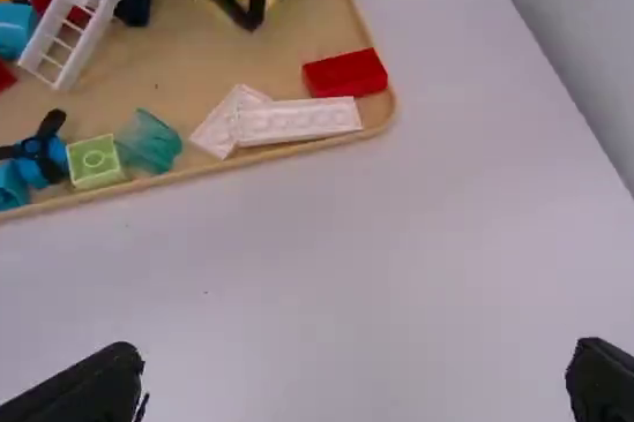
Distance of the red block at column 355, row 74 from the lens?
Maybe 37.3 cm.

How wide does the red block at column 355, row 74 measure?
Just about 3.5 cm.

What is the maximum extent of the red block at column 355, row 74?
About 6.5 cm.

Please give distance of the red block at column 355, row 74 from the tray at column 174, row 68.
They're about 15.3 cm apart.

